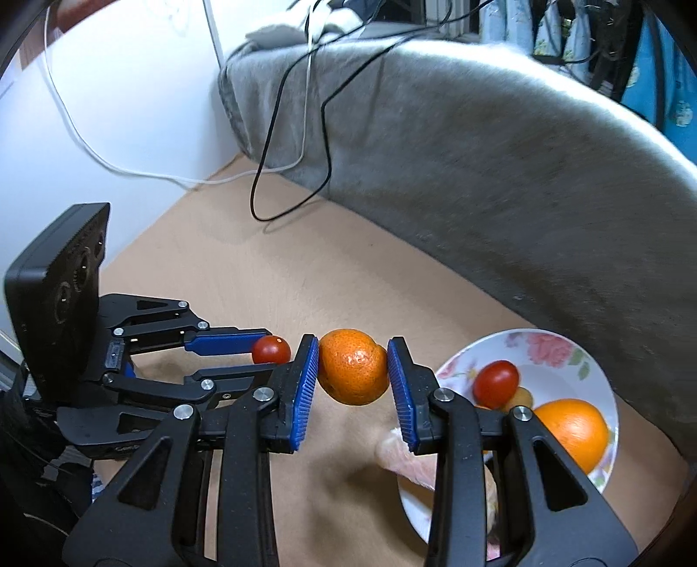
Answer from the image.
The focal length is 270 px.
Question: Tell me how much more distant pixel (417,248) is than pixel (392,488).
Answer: About 12.5 centimetres

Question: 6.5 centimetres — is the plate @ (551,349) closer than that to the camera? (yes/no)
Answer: No

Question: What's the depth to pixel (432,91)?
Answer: About 13.9 centimetres

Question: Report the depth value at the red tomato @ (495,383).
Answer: About 14.5 centimetres

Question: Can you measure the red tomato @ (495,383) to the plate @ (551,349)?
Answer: About 6.5 centimetres

